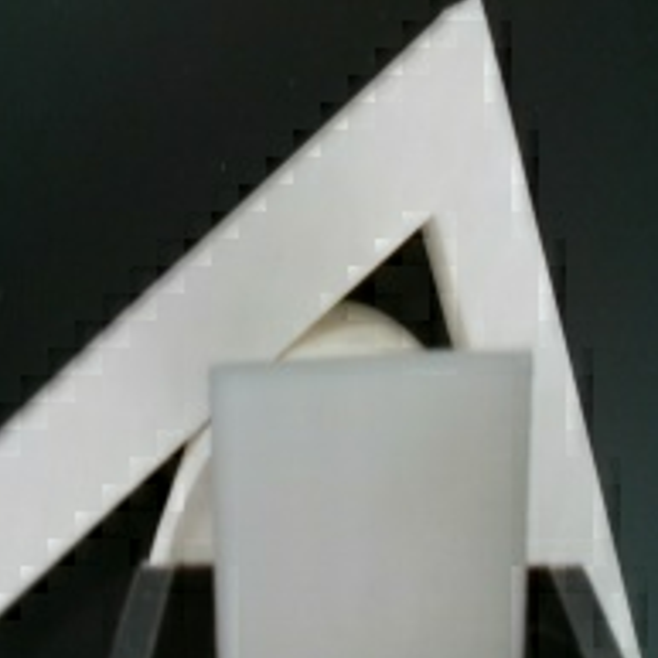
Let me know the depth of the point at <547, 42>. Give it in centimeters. 14.8 centimeters
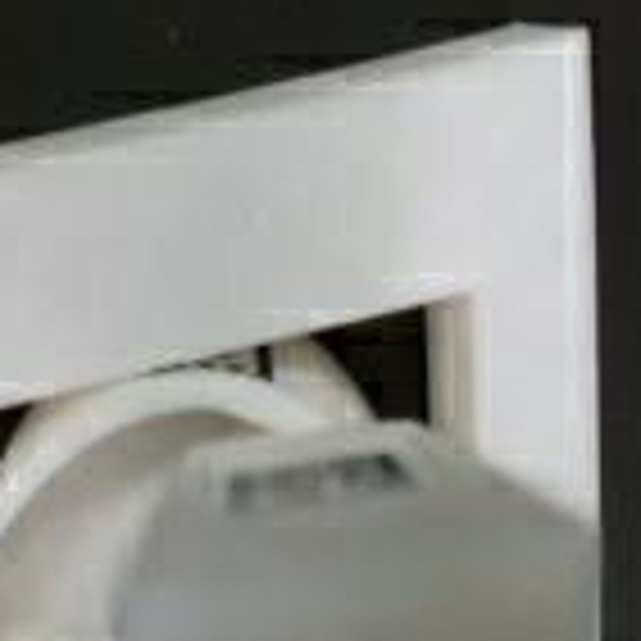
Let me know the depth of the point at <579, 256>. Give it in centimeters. 11.8 centimeters
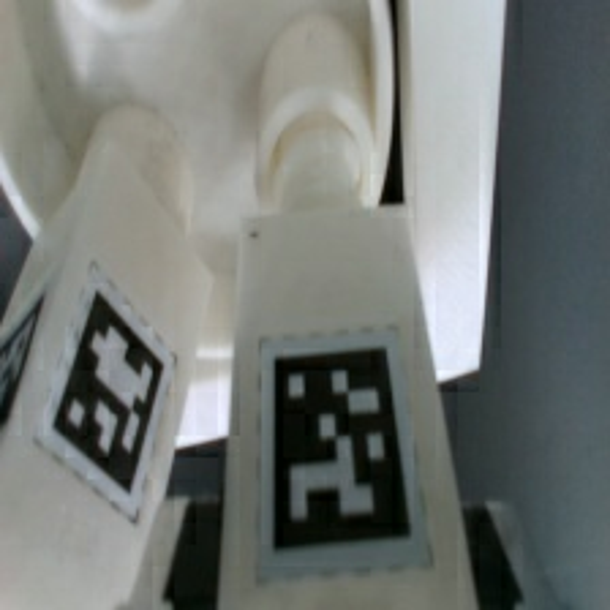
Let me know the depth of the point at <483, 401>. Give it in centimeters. 20.9 centimeters
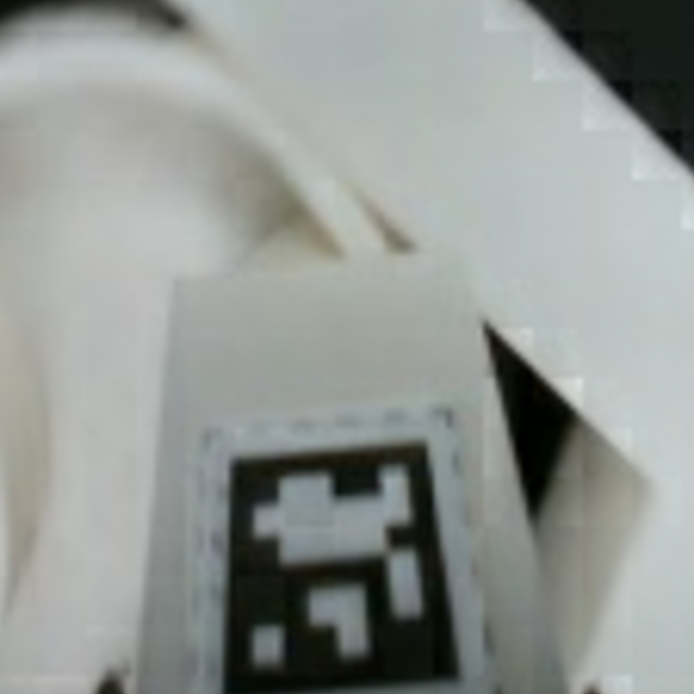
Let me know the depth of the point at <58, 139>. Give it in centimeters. 13.8 centimeters
